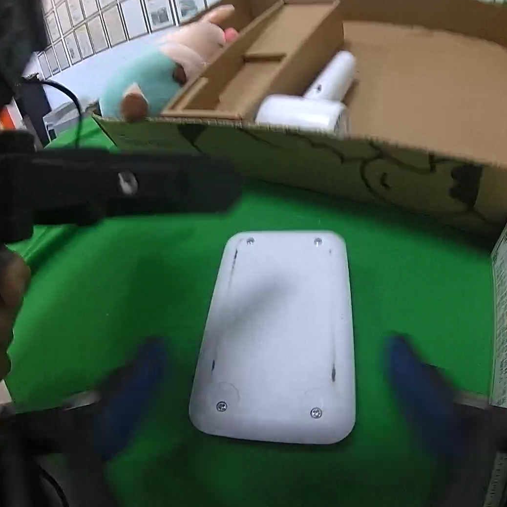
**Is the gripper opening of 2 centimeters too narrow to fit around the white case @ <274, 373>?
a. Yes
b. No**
a

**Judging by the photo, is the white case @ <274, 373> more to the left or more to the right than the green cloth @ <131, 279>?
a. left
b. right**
b

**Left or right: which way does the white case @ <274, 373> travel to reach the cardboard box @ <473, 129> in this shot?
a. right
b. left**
a

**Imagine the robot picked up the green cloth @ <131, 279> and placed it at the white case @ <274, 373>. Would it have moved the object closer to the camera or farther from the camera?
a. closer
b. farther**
a

